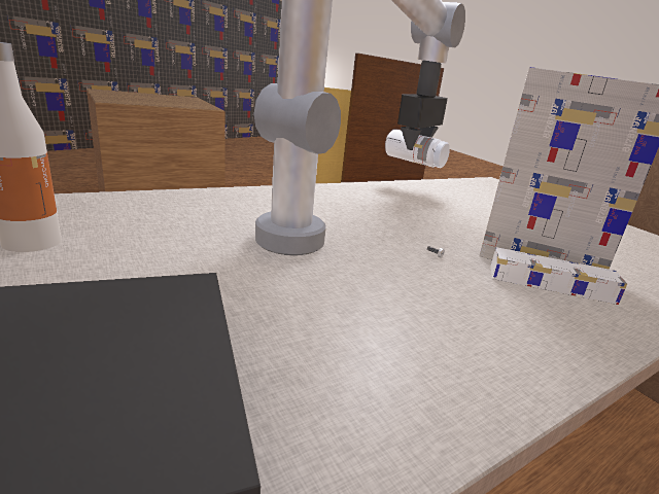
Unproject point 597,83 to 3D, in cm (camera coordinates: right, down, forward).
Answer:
(36.1, -22.0, 52.3)

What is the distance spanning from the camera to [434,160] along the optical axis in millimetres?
893

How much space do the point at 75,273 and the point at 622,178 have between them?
71.4 cm

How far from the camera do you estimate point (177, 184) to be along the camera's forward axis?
7.854 feet

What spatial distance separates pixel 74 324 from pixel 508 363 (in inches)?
15.27

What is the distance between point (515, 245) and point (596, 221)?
12.0cm

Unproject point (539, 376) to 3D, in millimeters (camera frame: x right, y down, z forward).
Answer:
(212, 131, 399)

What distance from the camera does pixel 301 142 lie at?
0.544m

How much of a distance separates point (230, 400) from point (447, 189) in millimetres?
911

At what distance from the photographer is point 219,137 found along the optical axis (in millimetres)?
2399

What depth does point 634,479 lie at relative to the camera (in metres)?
1.030

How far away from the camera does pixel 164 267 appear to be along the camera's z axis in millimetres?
539

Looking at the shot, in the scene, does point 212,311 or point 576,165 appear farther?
point 576,165

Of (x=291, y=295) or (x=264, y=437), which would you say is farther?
(x=291, y=295)

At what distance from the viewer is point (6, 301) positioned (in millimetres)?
347

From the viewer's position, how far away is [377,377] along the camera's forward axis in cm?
38.1

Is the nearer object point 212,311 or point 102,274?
point 212,311
